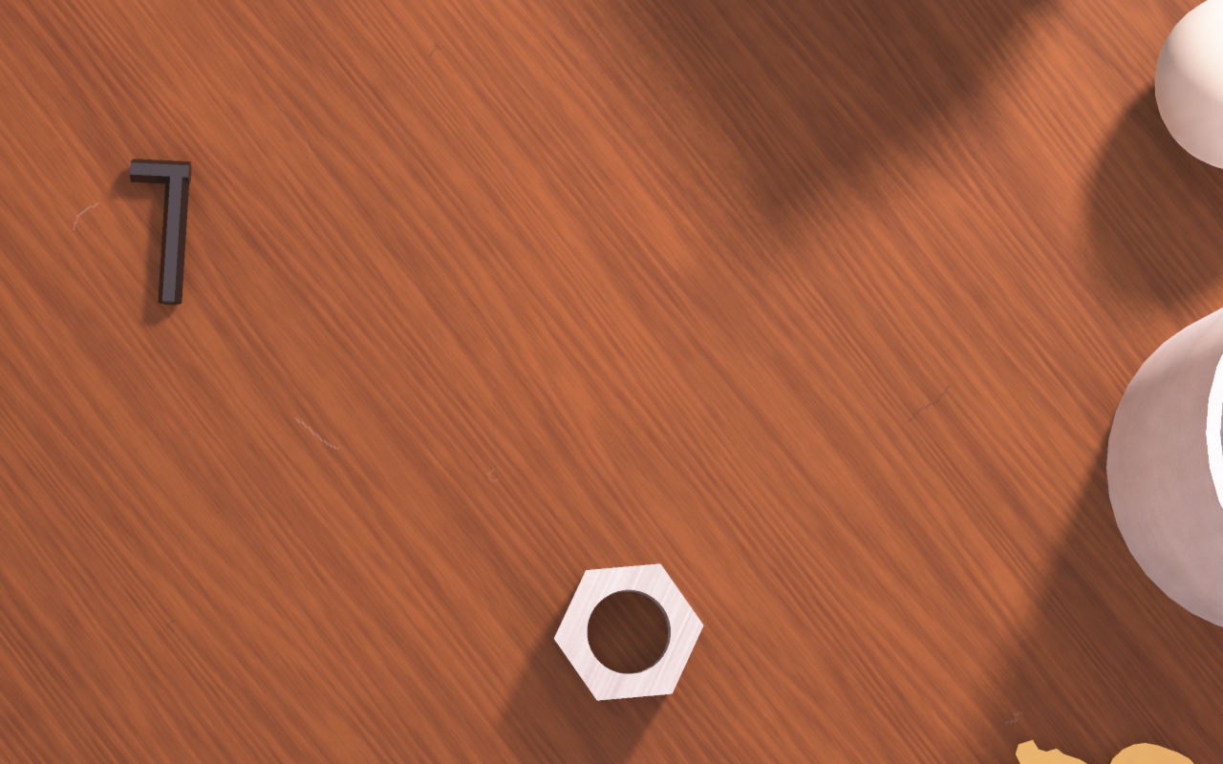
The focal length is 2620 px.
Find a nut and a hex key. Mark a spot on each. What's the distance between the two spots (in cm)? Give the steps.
Nut: pixel (675, 617), depth: about 64.6 cm
Hex key: pixel (172, 220), depth: about 66.5 cm
Gap in the image plane: about 16.1 cm
Depth gap = 66.5 - 64.6 = 1.9 cm
Straight-line distance = sqrt(gap in the image plane^2 + depth gap^2) = sqrt(16.1^2 + 1.9^2) = 16.2 cm
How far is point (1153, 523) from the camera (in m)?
0.630
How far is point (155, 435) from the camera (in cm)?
66.5
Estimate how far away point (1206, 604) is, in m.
0.641
